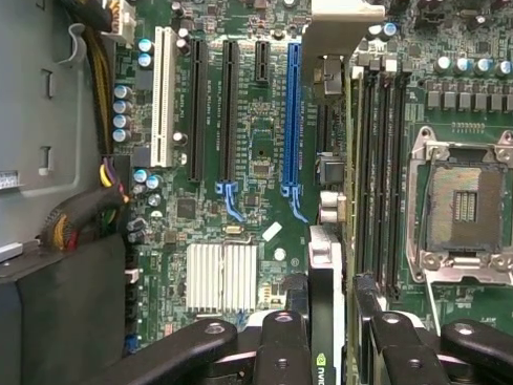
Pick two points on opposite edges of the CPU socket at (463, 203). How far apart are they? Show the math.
Physical size ≈ 8.7 cm
Opposite edges: (462, 278), (465, 143)
Size in the image = √((465 - 462)² + (278 - 143)²) = 135 px
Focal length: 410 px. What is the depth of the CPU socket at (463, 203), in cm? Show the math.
Distance from the camera = focal length · physical size / size in the image = 410 · 8.7 / 135 = 26.4 cm
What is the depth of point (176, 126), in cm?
26.6
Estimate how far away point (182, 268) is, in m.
0.268
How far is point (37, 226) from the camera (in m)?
0.201
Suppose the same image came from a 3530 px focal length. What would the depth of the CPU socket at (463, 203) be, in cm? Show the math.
Distance from the camera = focal length · physical size / size in the image = 3530 · 8.7 / 135 = 227.5 cm
